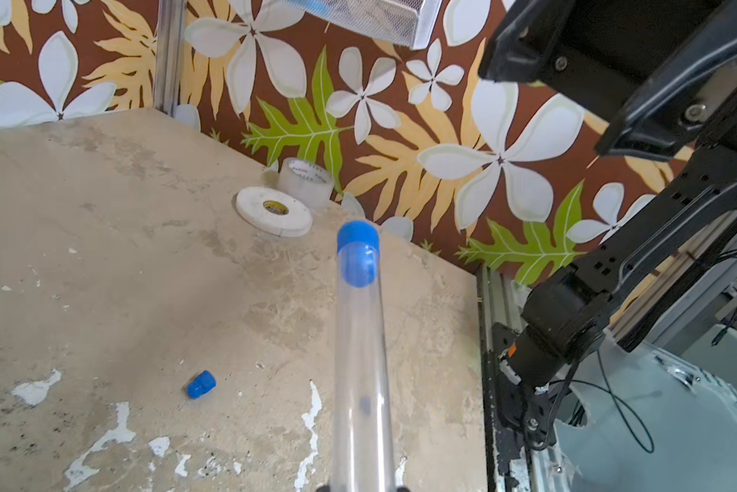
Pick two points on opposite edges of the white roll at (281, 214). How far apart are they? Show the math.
Physical size ≈ 11.8 cm
Opposite edges: (236, 199), (311, 224)
Size in pixels = √((311 - 236)² + (224 - 199)²) = 79 px
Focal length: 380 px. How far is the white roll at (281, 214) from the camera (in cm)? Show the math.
Distance from the camera = focal length · physical size / size in pixels = 380 · 11.8 / 79 = 56.8 cm
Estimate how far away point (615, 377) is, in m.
0.647
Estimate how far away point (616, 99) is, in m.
0.183
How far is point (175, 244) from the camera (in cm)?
46.0
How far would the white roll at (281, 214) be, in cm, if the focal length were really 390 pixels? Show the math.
Distance from the camera = focal length · physical size / size in pixels = 390 · 11.8 / 79 = 58.3 cm
